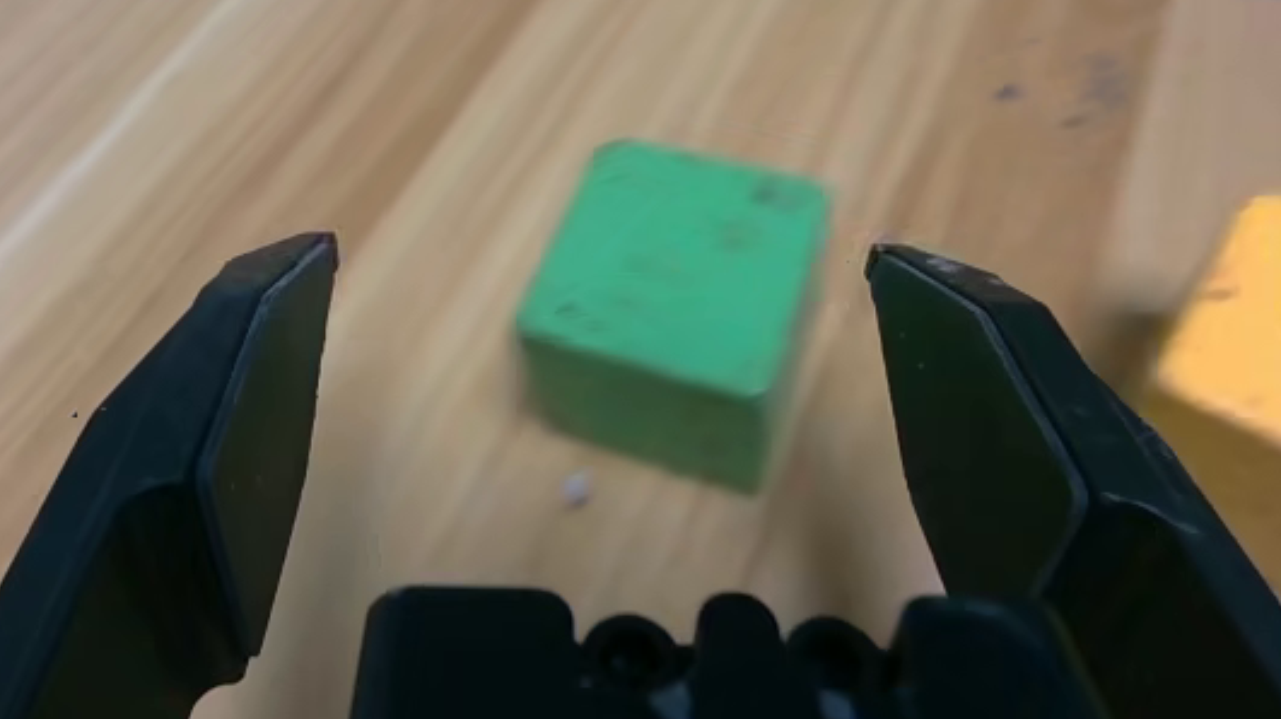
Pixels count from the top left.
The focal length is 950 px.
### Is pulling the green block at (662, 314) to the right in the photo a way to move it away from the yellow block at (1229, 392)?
no

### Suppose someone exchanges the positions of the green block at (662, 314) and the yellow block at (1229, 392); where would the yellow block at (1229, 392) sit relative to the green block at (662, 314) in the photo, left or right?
left

